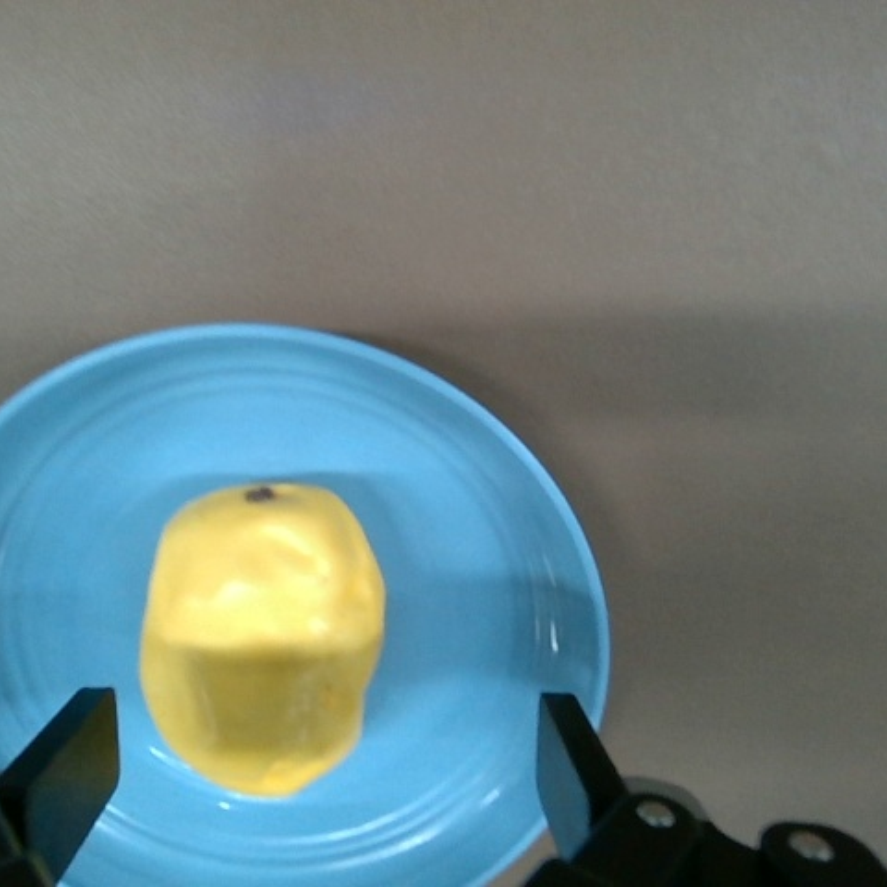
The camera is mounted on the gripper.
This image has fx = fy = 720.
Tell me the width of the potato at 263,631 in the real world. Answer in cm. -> Roughly 5.9 centimeters.
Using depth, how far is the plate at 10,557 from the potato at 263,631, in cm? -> About 9.1 centimeters.
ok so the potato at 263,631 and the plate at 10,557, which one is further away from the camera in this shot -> The more distant is the plate.
